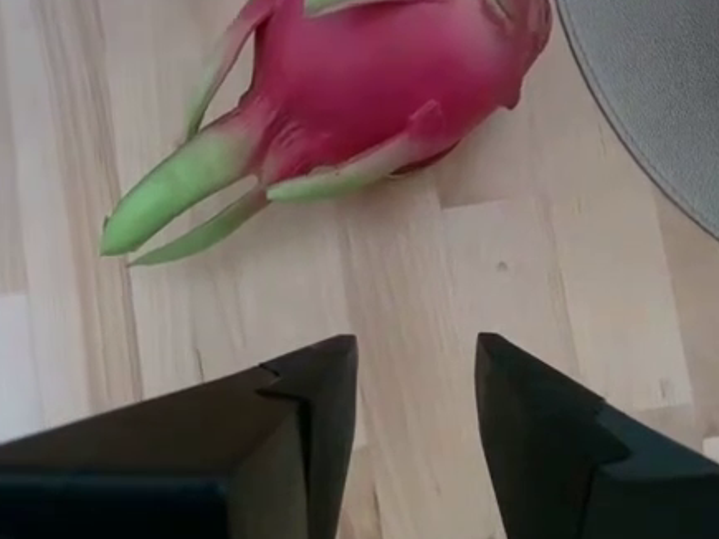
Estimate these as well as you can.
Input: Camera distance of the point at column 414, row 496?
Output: 8.7 in.
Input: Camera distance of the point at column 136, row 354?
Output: 9.1 in.
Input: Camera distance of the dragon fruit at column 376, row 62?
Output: 6.2 in.
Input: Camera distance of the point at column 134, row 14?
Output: 9.8 in.
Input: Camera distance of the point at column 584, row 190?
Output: 9.2 in.
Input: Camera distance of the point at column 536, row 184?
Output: 9.3 in.
